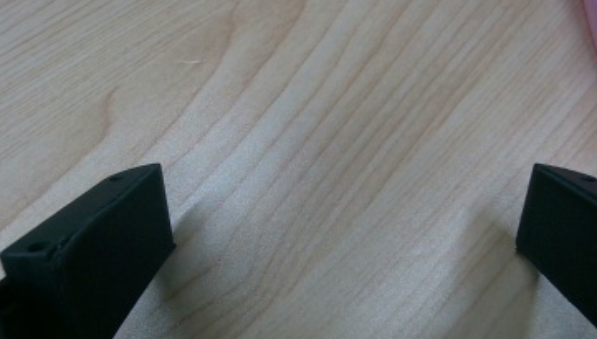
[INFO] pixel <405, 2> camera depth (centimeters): 13.4
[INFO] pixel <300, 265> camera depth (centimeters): 9.5
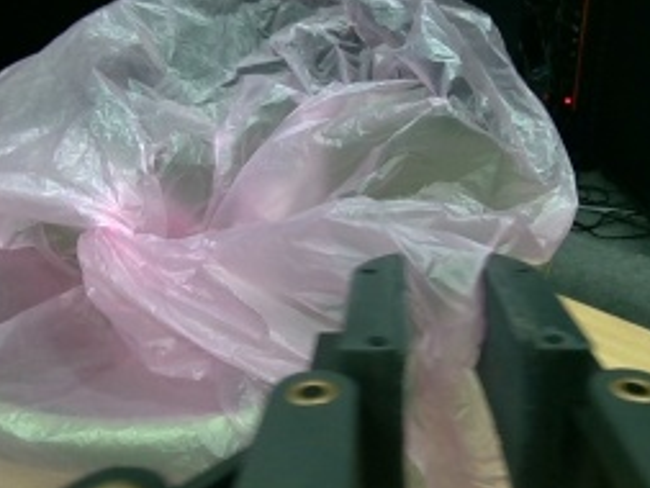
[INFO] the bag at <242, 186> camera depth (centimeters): 18.4
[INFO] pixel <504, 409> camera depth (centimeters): 8.7
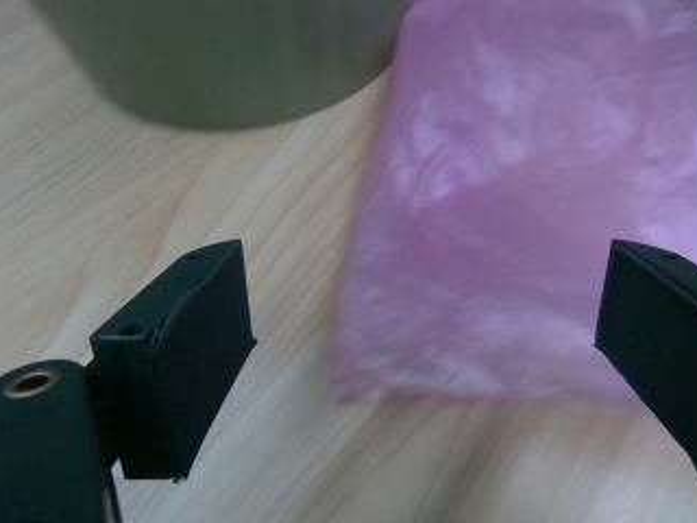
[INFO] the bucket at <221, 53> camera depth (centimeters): 17.3
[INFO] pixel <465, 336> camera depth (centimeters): 15.1
